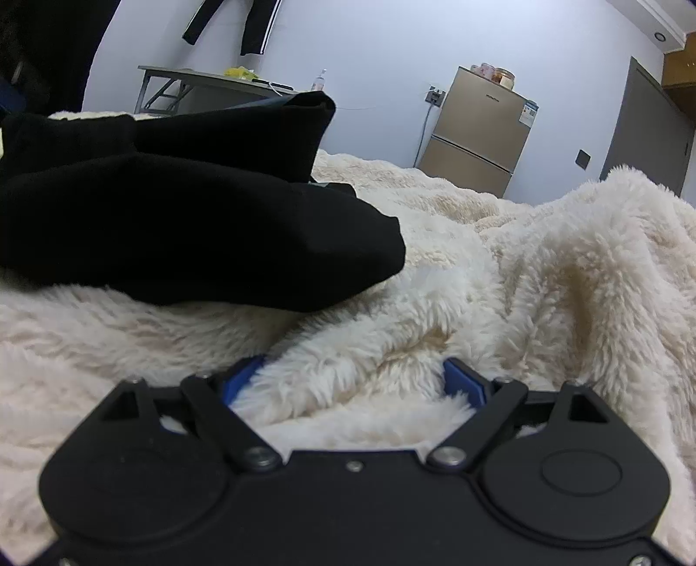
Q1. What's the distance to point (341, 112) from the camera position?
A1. 150 cm

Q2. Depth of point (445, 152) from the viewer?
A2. 117 cm

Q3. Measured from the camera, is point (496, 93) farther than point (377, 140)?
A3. No

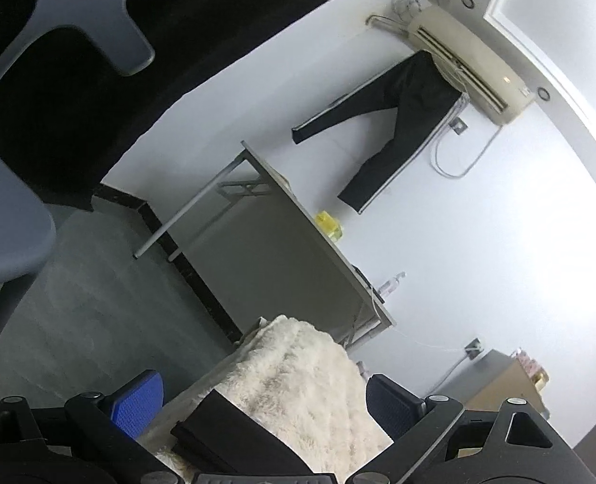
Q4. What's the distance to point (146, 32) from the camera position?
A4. 102 cm

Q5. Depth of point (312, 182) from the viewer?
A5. 194 cm

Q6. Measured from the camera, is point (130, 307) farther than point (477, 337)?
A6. No

